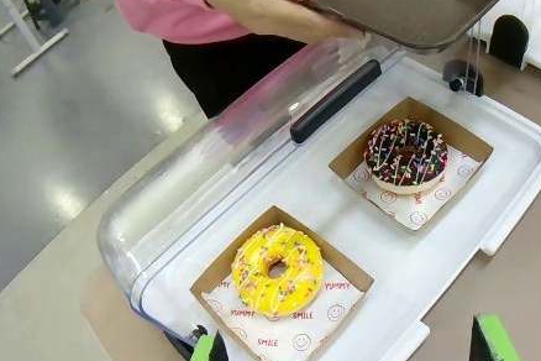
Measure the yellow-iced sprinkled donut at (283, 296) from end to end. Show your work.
Actual size ~ 8.8 cm
Endpoints: (238, 288), (318, 253)
Size in the image = sqrt((318 - 238)**2 + (288 - 253)**2) = 87 px
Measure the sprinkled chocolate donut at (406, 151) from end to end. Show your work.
Actual size ~ 9.0 cm
Endpoints: (364, 156), (446, 156)
Size in the image = 446 - 364 = 82 px
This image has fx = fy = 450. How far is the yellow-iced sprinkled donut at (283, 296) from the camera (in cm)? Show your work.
Depth = focal length * actual size / size in the image = 450 * 8.8 / 87 = 45.5 cm
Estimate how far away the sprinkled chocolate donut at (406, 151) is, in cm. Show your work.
Depth = focal length * actual size / size in the image = 450 * 9.0 / 82 = 49.4 cm
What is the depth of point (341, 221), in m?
0.492
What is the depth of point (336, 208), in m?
0.501
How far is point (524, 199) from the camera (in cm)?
45.4
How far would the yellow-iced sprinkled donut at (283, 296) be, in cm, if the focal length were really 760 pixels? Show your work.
Depth = focal length * actual size / size in the image = 760 * 8.8 / 87 = 76.9 cm
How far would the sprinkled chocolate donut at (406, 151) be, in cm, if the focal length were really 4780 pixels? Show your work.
Depth = focal length * actual size / size in the image = 4780 * 9.0 / 82 = 524.6 cm
